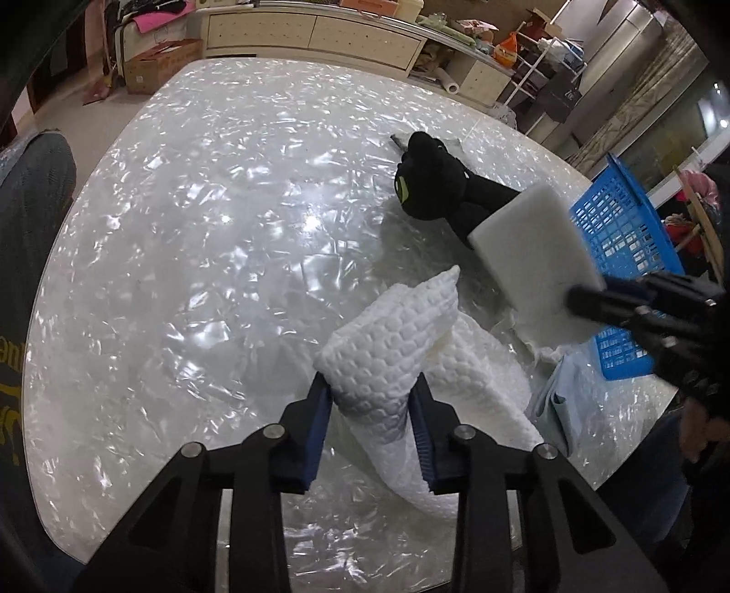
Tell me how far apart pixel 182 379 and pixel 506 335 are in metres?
0.221

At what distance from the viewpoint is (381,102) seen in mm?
285

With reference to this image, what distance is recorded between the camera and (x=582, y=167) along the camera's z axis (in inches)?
58.24

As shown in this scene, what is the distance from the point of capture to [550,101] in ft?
3.538

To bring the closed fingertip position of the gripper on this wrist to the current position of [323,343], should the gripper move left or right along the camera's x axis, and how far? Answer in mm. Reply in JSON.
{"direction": "left", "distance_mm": 25}

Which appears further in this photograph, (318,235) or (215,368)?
(318,235)

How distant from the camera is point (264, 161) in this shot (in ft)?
0.634

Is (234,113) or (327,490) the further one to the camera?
(234,113)

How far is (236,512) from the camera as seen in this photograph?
0.145 feet

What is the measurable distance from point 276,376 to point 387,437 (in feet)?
0.222

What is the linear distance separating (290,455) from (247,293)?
0.108 meters

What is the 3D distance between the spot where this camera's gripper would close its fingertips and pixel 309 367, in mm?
37

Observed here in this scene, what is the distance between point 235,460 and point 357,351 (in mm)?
61

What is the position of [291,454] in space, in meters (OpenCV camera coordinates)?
(-0.022, 0.043, 0.070)

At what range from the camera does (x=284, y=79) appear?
25.4 centimetres

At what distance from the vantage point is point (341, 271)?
17.7 cm

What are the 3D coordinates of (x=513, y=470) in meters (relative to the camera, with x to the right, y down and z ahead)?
(0.040, 0.046, 0.060)

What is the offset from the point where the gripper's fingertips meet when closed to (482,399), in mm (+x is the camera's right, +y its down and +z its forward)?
(59, 14, 1)

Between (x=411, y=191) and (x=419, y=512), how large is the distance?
0.661ft

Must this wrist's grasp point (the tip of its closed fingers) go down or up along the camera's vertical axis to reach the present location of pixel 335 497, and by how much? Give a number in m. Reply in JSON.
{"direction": "down", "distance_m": 0.069}

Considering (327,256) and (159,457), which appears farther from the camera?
(327,256)

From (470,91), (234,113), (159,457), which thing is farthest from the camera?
(470,91)

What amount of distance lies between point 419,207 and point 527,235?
0.074 m

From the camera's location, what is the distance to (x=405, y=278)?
19.0 cm

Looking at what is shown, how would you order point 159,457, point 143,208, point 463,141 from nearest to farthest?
point 159,457, point 143,208, point 463,141

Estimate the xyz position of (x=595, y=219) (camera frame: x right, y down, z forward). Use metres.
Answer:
(0.263, -0.100, 0.234)

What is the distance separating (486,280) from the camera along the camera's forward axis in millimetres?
216
